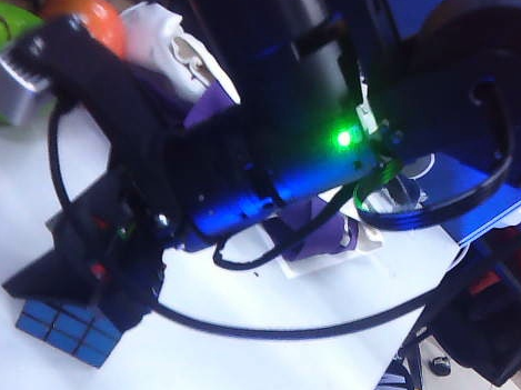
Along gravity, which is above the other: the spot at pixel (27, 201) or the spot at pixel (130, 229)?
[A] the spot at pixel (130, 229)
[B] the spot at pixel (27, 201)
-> A
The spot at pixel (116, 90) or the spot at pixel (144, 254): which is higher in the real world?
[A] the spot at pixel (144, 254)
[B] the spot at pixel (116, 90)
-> B
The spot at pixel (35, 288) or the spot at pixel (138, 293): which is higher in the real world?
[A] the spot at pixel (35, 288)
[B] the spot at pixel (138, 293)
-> B
